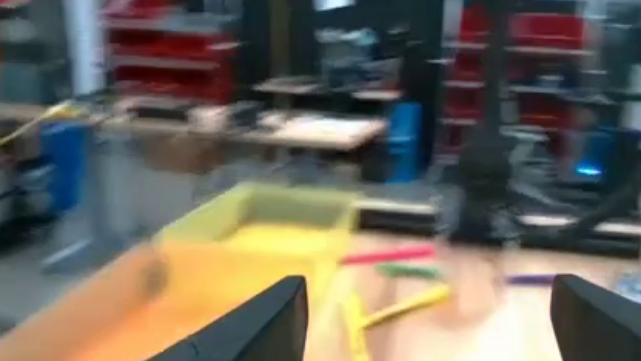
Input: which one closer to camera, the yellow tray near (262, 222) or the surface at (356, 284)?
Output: surface at (356, 284)
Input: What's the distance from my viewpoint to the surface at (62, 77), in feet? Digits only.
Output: 8.5
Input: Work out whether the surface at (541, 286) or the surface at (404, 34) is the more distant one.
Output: surface at (404, 34)
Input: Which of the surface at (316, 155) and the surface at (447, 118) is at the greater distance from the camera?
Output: surface at (447, 118)
